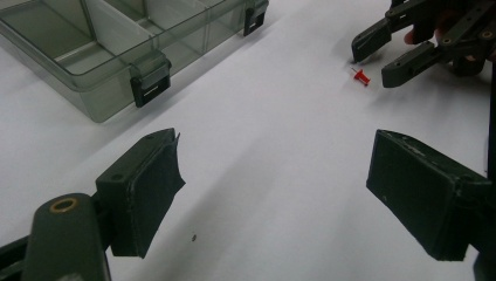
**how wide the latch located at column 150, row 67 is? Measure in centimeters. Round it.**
Probably around 3 cm.

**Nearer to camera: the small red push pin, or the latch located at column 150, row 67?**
the latch

